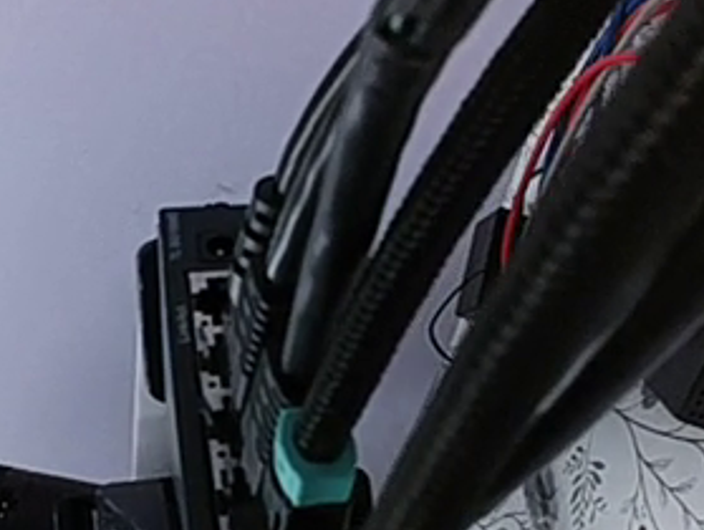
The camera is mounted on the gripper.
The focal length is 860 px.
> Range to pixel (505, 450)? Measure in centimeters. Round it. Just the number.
6
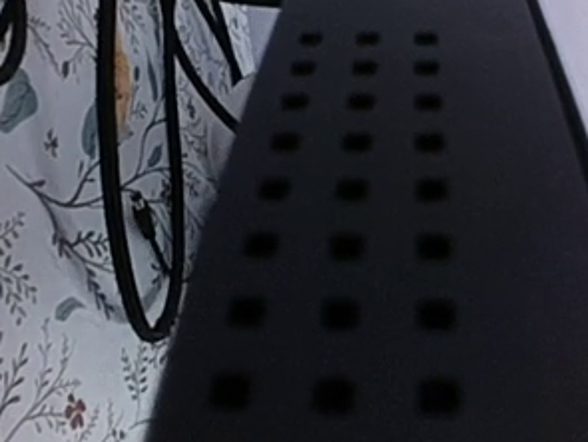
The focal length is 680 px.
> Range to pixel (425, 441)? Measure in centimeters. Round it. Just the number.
3
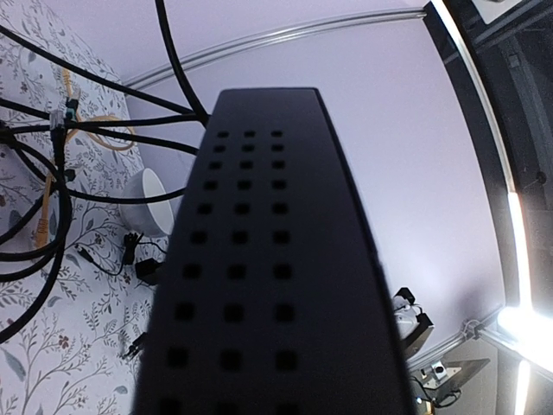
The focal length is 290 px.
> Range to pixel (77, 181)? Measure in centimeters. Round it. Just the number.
33
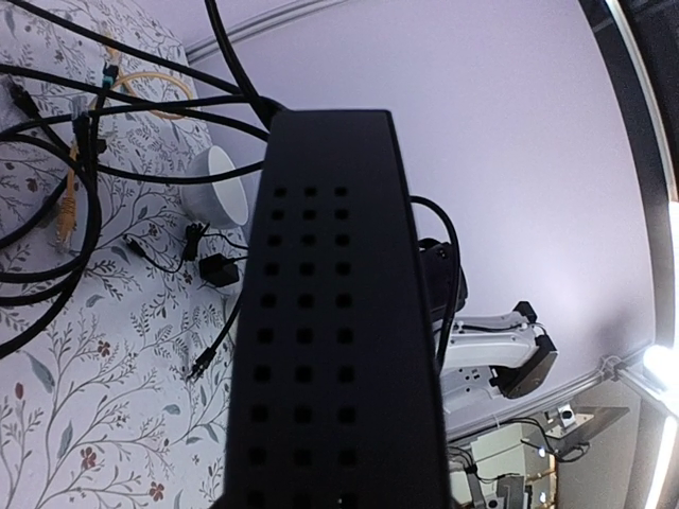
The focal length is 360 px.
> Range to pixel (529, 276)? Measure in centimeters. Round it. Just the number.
73
